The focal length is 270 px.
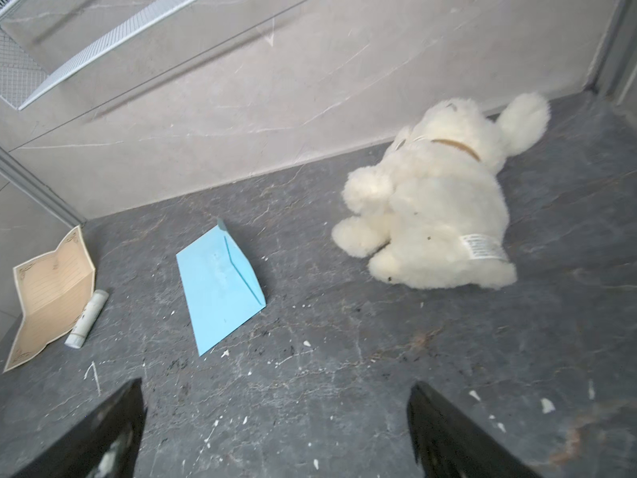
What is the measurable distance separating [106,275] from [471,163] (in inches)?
25.98

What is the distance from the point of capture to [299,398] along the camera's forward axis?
28.5cm

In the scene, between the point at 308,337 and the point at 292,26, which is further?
the point at 292,26

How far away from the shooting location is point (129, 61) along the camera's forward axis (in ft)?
1.416

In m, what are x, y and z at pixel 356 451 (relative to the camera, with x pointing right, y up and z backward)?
(0.032, -0.179, -0.250)

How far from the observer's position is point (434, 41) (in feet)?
1.399

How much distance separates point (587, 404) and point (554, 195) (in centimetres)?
20.8

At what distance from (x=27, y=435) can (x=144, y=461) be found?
0.798 ft

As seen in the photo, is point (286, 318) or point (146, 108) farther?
point (146, 108)

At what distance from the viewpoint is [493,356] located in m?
0.271

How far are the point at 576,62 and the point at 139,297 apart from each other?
77.1 centimetres

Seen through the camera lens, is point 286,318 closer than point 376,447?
No

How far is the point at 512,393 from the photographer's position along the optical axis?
0.830ft

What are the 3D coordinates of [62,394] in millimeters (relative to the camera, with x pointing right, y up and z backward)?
(-403, -230, -363)

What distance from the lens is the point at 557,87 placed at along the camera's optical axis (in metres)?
0.473

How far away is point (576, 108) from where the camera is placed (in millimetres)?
425

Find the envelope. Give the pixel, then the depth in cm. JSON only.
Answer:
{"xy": [219, 285], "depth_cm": 40.6}

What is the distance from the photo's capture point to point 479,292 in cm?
30.8
